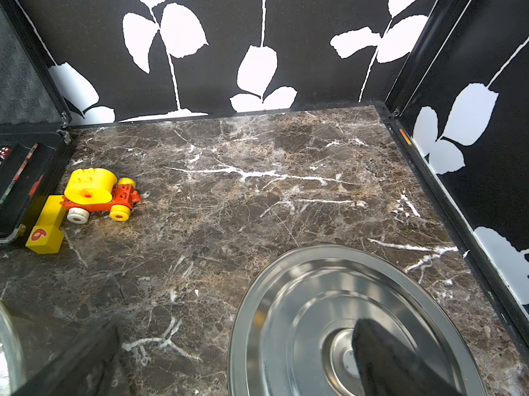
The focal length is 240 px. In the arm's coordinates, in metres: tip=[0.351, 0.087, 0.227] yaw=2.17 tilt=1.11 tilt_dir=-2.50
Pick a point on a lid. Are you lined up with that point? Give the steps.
Lid: pixel (326, 286)
Going straight down, the gripper lands at: (248, 364)
Error right in the picture ≈ 0.101 m
Error up in the picture ≈ 0.077 m
Picture right, in the arm's axes = (cos(yaw), sin(yaw)) = (cos(2.17), sin(2.17)) = (-0.564, 0.826)
Picture up, in the arm's axes = (-sin(yaw), cos(yaw)) = (-0.826, -0.564)
Move = error right × picture right + error up × picture up = 0.101 × (-0.564, 0.826) + 0.077 × (-0.826, -0.564) = (-0.121, 0.040) m
New position = tip + move = (0.351, 0.087) + (-0.121, 0.040) = (0.230, 0.127) m
Distance to move = √((-0.121)² + 0.040²) = 0.127 m
Lined up (within 0.02 m)? 0.127 ≥ 0.02, so no
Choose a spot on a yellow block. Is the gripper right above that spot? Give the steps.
Yellow block: pixel (45, 240)
Going straight down, the gripper lands at: (248, 364)
Error right in the picture ≈ -0.274 m
Error up in the picture ≈ 0.127 m
Picture right, in the arm's axes = (cos(yaw), sin(yaw)) = (cos(2.17), sin(2.17)) = (-0.564, 0.826)
Picture up, in the arm's axes = (-sin(yaw), cos(yaw)) = (-0.826, -0.564)
Move = error right × picture right + error up × picture up = -0.274 × (-0.564, 0.826) + 0.127 × (-0.826, -0.564) = (0.050, -0.298) m
New position = tip + move = (0.351, 0.087) + (0.050, -0.298) = (0.401, -0.211) m
Distance to move = √(0.050² + (-0.298)²) = 0.302 m
Lined up (within 0.02 m)? 0.302 ≥ 0.02, so no
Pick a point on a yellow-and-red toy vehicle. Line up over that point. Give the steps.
Yellow-and-red toy vehicle: pixel (95, 192)
Going straight down, the gripper lands at: (248, 364)
Error right in the picture ≈ -0.208 m
Error up in the picture ≈ 0.182 m
Picture right, in the arm's axes = (cos(yaw), sin(yaw)) = (cos(2.17), sin(2.17)) = (-0.564, 0.826)
Picture up, in the arm's axes = (-sin(yaw), cos(yaw)) = (-0.826, -0.564)
Move = error right × picture right + error up × picture up = -0.208 × (-0.564, 0.826) + 0.182 × (-0.826, -0.564) = (-0.033, -0.274) m
New position = tip + move = (0.351, 0.087) + (-0.033, -0.274) = (0.318, -0.187) m
Distance to move = √((-0.033)² + (-0.274)²) = 0.276 m
Lined up before the move (within 0.02 m)? 0.276 ≥ 0.02, so no
